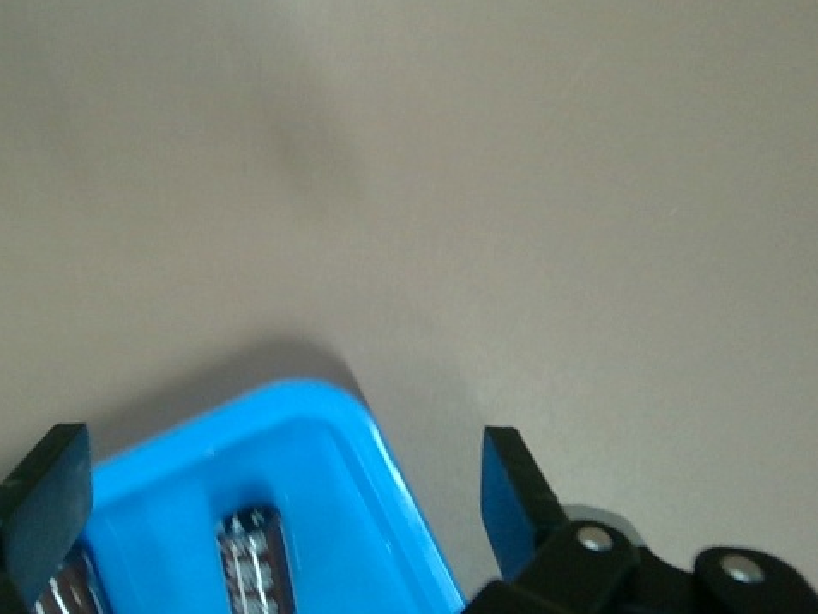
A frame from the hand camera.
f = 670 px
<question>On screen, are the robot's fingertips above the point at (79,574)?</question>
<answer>yes</answer>
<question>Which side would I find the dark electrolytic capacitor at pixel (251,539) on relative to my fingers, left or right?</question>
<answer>left</answer>
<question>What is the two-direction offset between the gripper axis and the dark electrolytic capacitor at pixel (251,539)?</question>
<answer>2.2 cm to the left and 8.3 cm down</answer>
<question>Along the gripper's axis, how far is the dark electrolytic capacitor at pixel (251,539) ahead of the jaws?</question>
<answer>about 10.2 cm</answer>
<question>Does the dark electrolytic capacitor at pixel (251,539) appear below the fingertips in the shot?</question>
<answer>yes</answer>
